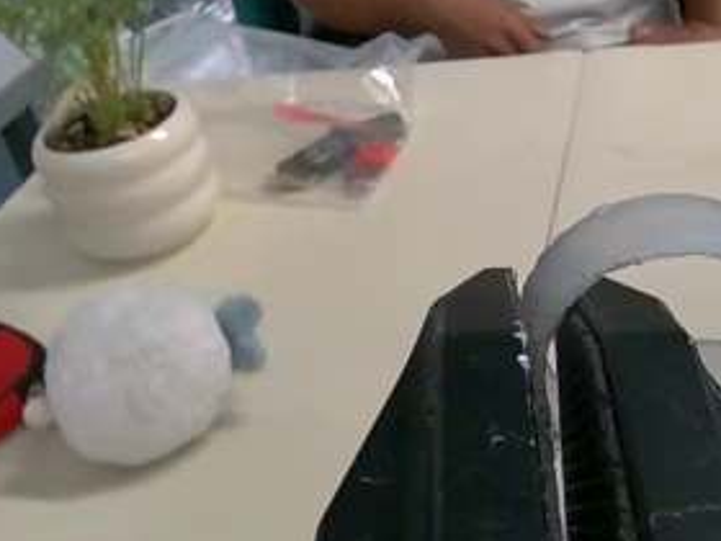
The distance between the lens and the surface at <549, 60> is 72 cm.
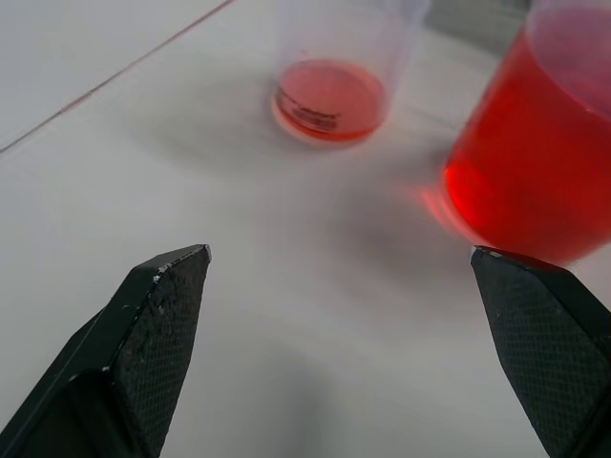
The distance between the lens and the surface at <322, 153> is 20 cm.
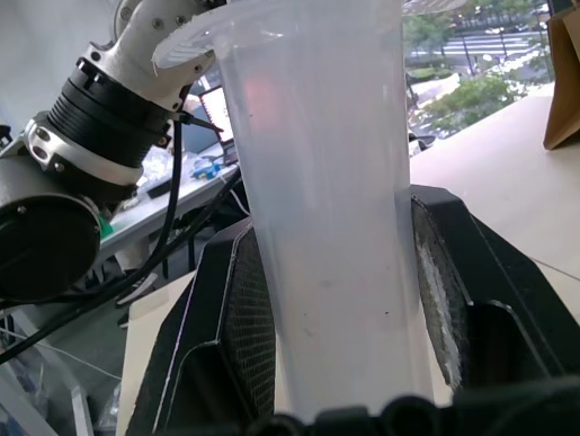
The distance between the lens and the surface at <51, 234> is 23 cm.
